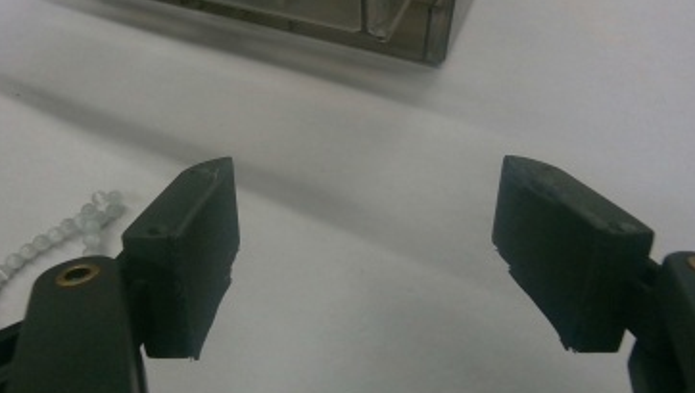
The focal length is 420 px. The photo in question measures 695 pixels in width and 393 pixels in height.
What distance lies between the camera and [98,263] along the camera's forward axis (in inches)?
2.70

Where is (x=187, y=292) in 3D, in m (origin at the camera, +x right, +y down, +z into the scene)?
(-0.028, 0.017, 0.072)

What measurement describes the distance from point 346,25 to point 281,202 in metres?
0.078

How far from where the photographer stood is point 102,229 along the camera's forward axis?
165 mm

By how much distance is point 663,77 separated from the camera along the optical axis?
0.642ft

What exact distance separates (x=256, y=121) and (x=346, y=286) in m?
0.090

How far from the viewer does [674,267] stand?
6.7 cm

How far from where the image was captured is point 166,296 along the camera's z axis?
7.0 cm

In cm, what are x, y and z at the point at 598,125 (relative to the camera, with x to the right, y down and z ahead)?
(10.9, -3.1, 18.3)

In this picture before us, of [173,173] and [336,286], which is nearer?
[336,286]

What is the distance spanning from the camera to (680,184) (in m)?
0.166

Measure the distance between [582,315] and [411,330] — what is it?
2.83 inches

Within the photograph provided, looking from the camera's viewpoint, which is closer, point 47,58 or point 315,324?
point 315,324

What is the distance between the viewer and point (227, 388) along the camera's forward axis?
0.133 m

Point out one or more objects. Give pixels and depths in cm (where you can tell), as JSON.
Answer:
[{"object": "compartment box", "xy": [315, 2], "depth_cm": 11.3}, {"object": "bead string", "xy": [37, 246]}]

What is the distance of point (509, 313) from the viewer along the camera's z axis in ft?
0.468

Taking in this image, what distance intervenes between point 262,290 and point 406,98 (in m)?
0.109
